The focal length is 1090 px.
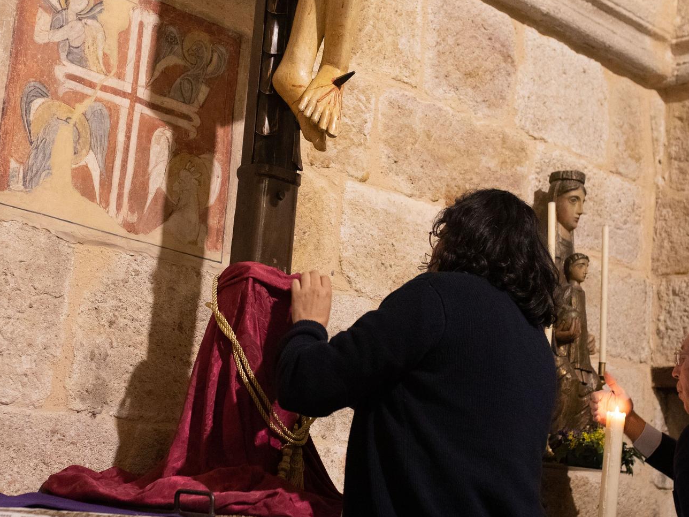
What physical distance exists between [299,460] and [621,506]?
2.30 meters

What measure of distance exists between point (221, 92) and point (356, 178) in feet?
2.00

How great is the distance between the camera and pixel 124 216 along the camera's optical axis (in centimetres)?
289

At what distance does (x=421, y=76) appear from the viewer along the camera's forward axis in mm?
3854

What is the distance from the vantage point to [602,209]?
454 cm

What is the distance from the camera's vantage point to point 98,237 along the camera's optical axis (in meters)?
2.83

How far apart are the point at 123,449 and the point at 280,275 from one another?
737 mm

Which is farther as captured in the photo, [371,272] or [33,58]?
[371,272]

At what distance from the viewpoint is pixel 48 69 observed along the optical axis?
2768 millimetres

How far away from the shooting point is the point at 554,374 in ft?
6.92

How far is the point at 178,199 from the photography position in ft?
9.88

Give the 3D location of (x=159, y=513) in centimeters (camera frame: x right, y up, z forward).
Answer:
(-36, -49, 212)

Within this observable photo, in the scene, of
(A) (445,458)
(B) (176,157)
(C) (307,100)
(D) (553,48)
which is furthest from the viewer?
(D) (553,48)

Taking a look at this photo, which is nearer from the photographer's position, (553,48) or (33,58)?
(33,58)

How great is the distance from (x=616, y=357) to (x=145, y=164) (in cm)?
240

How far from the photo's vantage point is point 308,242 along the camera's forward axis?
338 centimetres

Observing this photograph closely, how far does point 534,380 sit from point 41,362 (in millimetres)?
1281

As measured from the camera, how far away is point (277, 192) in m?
2.56

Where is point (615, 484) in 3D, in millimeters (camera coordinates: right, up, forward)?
(751, -627, 2983)

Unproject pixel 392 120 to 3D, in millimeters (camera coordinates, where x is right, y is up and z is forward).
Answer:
(164, 471, 3715)

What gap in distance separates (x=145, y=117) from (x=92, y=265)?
434 millimetres

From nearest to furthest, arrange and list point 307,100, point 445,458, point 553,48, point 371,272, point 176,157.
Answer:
point 445,458 < point 307,100 < point 176,157 < point 371,272 < point 553,48

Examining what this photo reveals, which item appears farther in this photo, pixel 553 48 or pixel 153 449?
pixel 553 48
